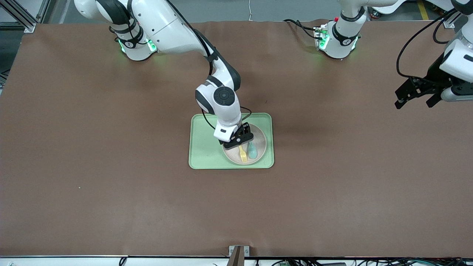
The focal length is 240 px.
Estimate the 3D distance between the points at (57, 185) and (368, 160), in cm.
138.7
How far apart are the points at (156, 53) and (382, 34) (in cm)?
123.3
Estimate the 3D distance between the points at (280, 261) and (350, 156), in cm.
54.4
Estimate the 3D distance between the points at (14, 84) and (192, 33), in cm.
112.4
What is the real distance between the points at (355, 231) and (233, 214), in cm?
49.8
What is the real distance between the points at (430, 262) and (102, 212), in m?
1.32
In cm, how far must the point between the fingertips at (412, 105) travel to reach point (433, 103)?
4.8
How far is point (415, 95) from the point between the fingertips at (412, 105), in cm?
7.8
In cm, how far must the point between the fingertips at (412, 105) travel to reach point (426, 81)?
10.7
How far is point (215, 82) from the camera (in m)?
0.84
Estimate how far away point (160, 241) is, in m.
0.99
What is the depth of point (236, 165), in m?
1.08
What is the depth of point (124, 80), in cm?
126.1
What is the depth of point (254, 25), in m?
1.36
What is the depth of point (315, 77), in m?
1.25
